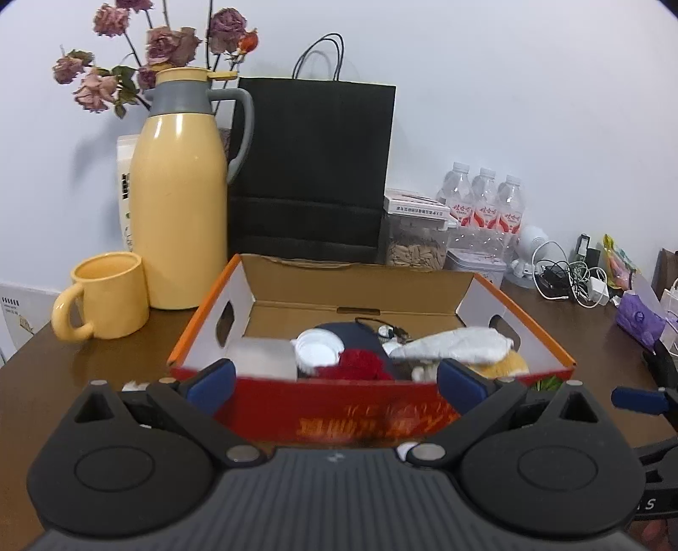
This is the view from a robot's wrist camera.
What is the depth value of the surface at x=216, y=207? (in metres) approximately 0.376 m
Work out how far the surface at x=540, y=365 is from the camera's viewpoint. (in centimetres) approximately 25.8 cm
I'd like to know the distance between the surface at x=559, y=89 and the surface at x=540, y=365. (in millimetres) approximately 663 mm
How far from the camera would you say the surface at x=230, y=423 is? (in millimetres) approximately 201 mm
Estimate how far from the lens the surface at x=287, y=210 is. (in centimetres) approximately 48.7 cm
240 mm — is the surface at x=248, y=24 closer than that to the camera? nope
